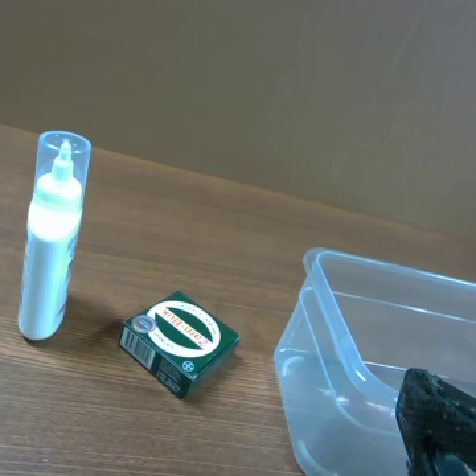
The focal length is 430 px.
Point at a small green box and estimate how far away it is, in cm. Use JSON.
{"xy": [177, 341], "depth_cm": 29.7}
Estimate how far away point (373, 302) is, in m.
0.33
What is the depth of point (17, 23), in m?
0.51
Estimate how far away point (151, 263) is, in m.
0.41
